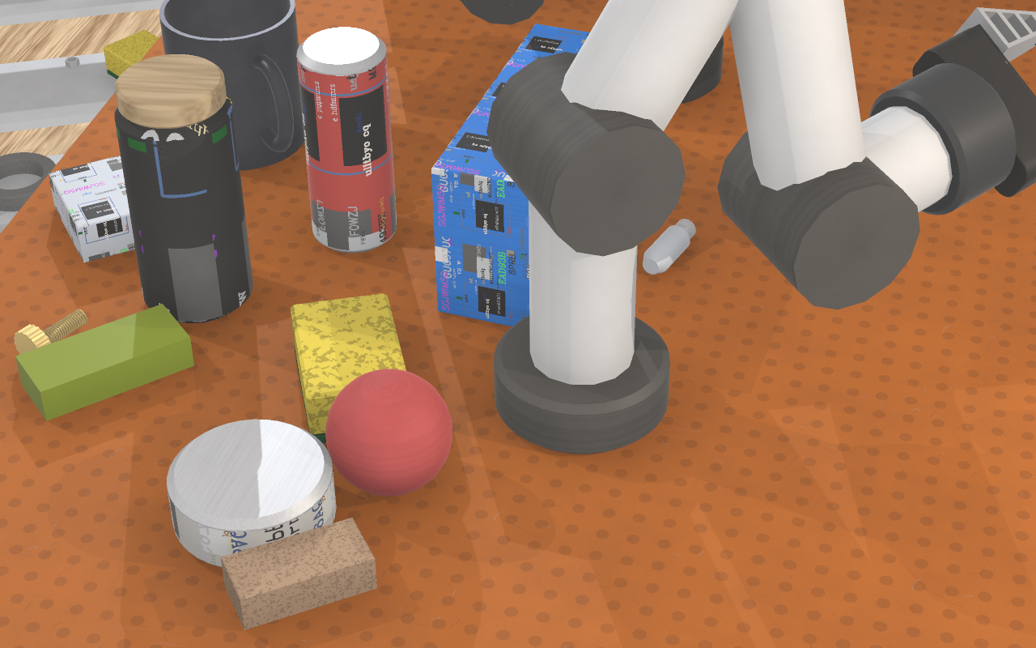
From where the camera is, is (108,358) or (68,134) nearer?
(108,358)

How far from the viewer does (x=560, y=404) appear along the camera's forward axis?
1.027 m

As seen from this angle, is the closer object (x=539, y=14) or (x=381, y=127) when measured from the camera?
(x=381, y=127)

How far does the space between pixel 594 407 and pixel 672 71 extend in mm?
192

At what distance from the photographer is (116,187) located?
1213mm

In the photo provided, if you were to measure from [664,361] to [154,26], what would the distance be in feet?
6.870

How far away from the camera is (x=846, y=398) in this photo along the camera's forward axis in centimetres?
108.2

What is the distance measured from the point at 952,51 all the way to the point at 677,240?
0.214m

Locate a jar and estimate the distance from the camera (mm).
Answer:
(184, 186), 1079 mm

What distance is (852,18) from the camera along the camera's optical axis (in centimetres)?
143.5

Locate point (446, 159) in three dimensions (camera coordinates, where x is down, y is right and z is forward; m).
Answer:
(-0.094, -0.041, 1.095)

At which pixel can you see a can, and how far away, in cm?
(348,138), 114.5 cm

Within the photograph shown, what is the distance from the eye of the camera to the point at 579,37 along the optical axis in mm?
1206

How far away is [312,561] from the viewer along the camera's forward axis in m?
0.951

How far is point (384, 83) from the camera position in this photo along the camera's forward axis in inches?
45.00

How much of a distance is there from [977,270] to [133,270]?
1.701 ft

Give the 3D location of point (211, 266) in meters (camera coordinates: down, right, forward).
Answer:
(-0.033, -0.178, 1.117)

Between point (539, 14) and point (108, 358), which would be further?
point (539, 14)

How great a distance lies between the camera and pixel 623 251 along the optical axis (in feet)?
3.269
